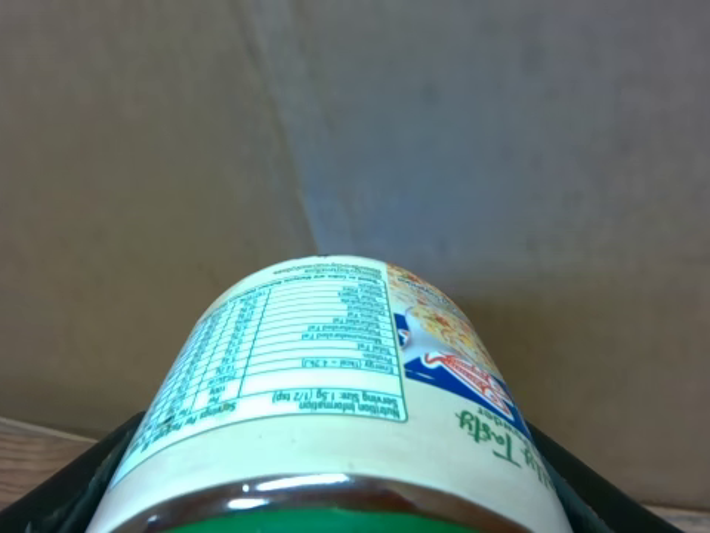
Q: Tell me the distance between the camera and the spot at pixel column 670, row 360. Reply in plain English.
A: Somewhere near 167 millimetres.
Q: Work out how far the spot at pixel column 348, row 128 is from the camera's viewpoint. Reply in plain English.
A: Close to 147 millimetres.
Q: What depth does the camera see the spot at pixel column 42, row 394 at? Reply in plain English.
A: The spot at pixel column 42, row 394 sits about 308 millimetres away.
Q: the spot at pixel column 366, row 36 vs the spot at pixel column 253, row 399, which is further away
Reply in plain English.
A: The spot at pixel column 366, row 36 is further away.
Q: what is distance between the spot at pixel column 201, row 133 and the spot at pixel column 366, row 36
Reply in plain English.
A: Around 66 millimetres.
